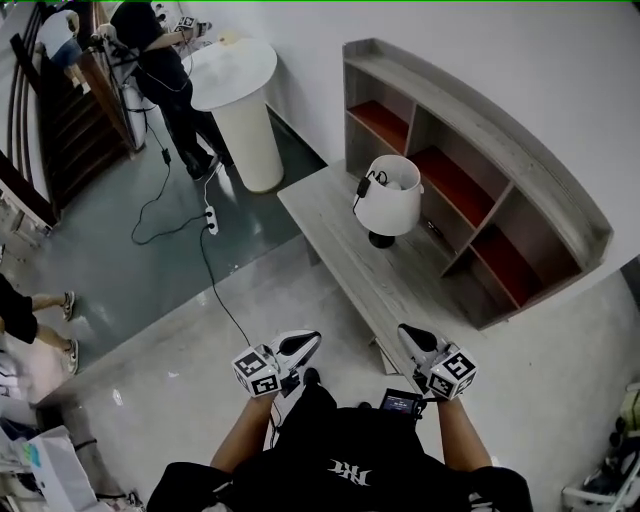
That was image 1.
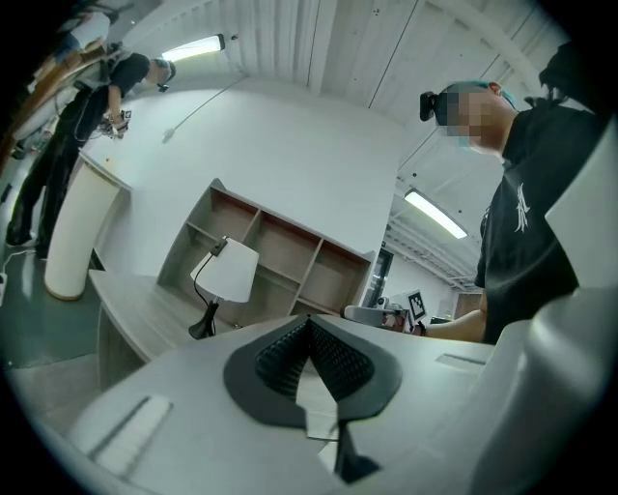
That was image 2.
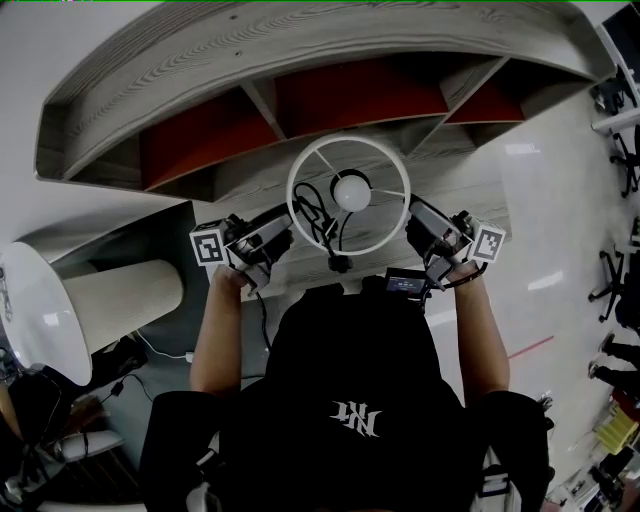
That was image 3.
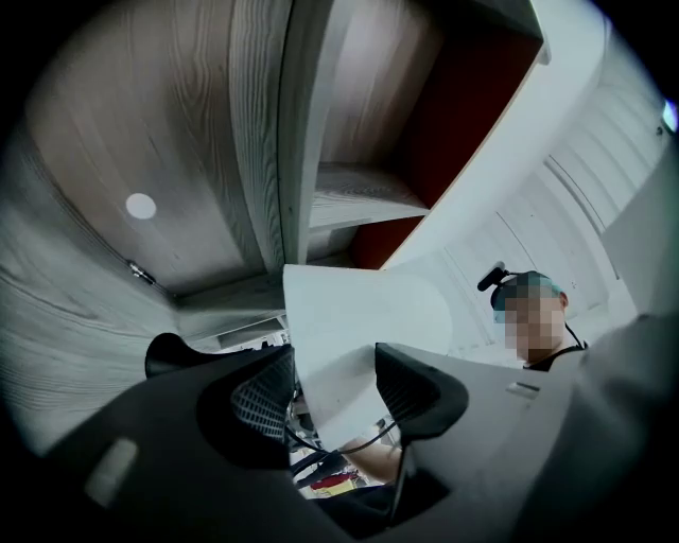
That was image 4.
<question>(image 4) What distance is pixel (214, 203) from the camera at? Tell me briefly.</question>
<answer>Depth: 0.201m.</answer>
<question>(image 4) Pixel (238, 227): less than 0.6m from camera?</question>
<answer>Yes.</answer>
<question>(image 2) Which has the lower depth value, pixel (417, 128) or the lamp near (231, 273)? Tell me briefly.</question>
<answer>The lamp near (231, 273) is nearer the lens.</answer>
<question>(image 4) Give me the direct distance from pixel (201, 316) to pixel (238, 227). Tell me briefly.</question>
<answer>About 0.275m.</answer>
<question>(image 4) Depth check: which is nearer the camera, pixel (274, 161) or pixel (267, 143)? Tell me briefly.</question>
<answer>Pixel (267, 143) sits closer.</answer>
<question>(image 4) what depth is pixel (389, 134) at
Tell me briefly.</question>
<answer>I'd say 0.223m.</answer>
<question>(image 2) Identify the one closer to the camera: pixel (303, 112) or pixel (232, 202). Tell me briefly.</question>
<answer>Pixel (232, 202) is closest.</answer>
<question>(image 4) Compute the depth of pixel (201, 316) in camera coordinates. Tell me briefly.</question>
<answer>Estimated at 0.333m.</answer>
